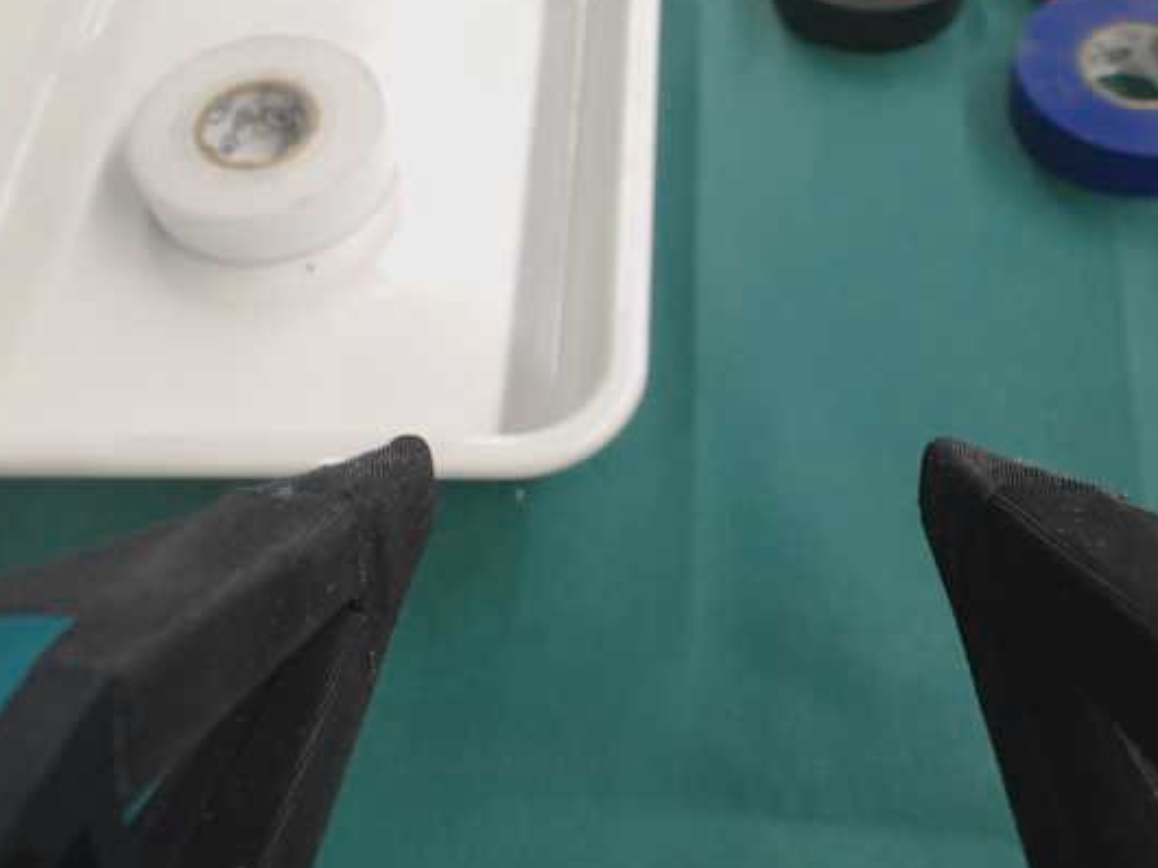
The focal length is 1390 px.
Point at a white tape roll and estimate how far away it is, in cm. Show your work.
Position in the image: (263, 160)
Edges: (142, 191), (383, 111)
Apparent size = sqrt((383 - 142)^2 + (191 - 111)^2) = 254 px
Actual size ≈ 7.3 cm
Depth = focal length * actual size / apparent size = 1390 * 7.3 / 254 = 39.9 cm
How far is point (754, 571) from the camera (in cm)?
35.7
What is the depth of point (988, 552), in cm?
14.1
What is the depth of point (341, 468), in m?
0.15
